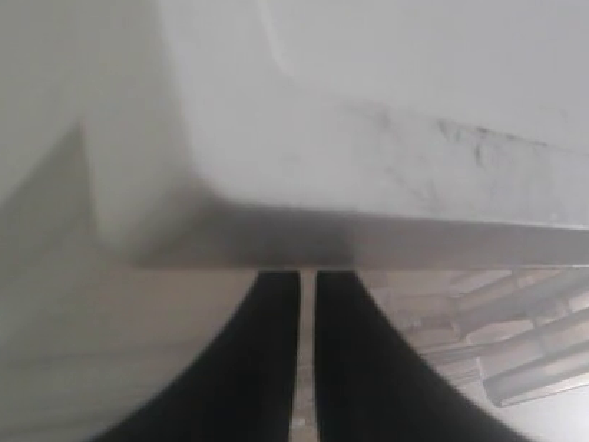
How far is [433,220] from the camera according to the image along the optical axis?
92 mm

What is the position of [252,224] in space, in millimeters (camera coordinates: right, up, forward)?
(-4, 0, 75)

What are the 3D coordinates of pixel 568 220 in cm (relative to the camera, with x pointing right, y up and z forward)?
(4.7, 0.0, 12.1)

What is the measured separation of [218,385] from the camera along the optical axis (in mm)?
79

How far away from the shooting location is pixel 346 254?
0.305 feet

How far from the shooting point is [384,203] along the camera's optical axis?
8.5 centimetres

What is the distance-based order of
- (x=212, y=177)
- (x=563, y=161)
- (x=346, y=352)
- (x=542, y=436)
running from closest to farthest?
(x=212, y=177), (x=346, y=352), (x=563, y=161), (x=542, y=436)

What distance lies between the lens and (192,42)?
7.3 centimetres

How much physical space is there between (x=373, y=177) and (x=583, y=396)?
0.558m

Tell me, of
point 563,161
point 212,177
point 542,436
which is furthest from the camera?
point 542,436

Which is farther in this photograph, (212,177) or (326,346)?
(326,346)

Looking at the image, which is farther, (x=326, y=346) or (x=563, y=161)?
(x=563, y=161)

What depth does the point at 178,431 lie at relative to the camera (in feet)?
0.226

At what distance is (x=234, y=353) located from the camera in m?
0.087

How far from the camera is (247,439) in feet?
0.220

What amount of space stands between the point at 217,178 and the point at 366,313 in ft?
0.127

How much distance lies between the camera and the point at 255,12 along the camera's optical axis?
84mm

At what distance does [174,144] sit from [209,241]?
0.040 feet

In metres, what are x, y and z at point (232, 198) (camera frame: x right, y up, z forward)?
(-0.006, 0.002, 0.070)

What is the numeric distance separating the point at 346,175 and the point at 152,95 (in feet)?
0.080

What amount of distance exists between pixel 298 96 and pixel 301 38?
0.014 metres

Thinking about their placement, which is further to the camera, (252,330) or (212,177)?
(252,330)
